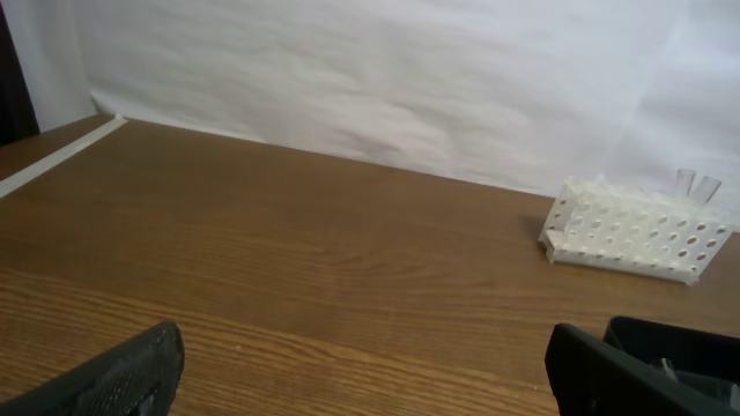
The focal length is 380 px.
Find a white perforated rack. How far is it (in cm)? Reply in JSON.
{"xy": [626, 229], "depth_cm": 42.7}
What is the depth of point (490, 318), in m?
0.356
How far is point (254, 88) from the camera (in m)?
0.600
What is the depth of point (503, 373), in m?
0.303
